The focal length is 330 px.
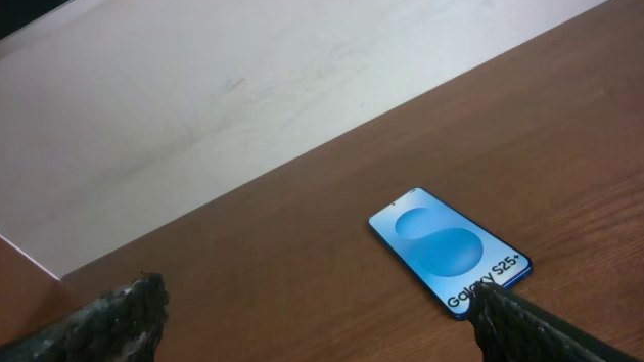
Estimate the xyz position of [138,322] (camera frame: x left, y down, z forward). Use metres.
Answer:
(0.048, 0.037, 0.086)

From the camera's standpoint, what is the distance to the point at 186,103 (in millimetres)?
566

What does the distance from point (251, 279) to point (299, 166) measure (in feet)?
0.832

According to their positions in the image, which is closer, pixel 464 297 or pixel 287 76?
pixel 464 297

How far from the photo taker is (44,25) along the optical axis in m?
0.491

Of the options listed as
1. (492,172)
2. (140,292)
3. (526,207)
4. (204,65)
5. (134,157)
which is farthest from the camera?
(134,157)

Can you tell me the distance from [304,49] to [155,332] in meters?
0.530

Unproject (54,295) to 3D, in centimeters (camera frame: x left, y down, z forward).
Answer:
(50.4, 21.5, 62.3)

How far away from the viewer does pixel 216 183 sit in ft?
2.095

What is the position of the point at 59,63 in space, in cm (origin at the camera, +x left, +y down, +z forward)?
(40.9, -18.3, 51.5)

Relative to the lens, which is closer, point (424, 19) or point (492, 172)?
point (492, 172)

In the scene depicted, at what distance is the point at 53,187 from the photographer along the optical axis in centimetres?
59.8

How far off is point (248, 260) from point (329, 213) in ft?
0.401

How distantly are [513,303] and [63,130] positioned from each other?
27.13 inches

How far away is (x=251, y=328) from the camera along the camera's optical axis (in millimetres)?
336

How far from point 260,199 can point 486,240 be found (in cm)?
37.1

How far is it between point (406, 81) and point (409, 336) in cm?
46.9

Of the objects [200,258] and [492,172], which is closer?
[492,172]

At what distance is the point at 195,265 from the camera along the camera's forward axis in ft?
1.592

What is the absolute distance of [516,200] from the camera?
0.315m

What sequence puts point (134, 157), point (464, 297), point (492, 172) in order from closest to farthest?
point (464, 297)
point (492, 172)
point (134, 157)

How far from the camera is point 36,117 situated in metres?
0.543

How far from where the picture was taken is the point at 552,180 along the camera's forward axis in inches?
12.45
